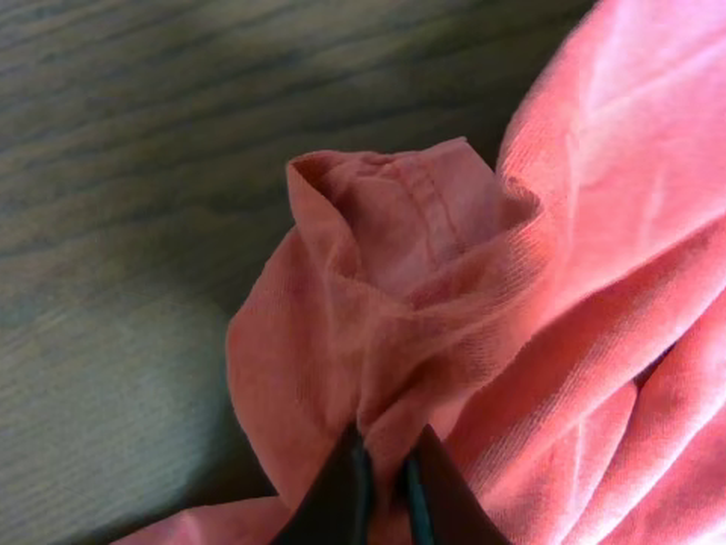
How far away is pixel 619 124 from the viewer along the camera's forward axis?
0.594 feet

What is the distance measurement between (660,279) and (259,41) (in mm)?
169

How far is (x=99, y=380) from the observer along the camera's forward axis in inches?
6.79

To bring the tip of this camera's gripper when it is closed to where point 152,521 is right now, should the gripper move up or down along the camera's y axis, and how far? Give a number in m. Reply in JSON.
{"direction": "down", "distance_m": 0.053}

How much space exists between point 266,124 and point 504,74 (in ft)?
0.30

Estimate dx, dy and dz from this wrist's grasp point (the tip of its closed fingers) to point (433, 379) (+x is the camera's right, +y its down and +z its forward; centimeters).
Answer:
(1.2, -1.0, 1.7)

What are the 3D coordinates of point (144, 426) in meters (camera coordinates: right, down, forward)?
(-0.076, 0.053, 0.174)

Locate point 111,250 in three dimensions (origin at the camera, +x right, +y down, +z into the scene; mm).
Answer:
(-87, -8, 174)

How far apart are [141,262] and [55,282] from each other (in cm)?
2.9

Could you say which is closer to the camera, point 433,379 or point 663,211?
point 433,379

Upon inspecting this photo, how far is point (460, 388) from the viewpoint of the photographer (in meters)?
0.11

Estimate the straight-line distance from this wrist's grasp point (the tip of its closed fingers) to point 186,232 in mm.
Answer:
115

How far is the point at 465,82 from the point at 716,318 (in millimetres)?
133

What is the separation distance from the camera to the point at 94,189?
0.17 meters

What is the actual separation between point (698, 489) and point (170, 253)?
0.22 m

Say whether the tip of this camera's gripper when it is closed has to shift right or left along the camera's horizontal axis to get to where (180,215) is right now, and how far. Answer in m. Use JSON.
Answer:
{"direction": "left", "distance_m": 0.068}

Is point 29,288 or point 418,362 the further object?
point 29,288

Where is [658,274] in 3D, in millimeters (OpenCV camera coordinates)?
(108, 1, 173)

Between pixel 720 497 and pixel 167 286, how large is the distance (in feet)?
0.73

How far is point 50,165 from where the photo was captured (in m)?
0.17

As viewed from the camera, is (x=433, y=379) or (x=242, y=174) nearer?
(x=433, y=379)

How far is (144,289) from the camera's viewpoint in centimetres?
17.4

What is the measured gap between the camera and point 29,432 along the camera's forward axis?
0.17 metres

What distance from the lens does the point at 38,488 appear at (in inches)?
6.71

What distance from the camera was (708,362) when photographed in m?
0.18
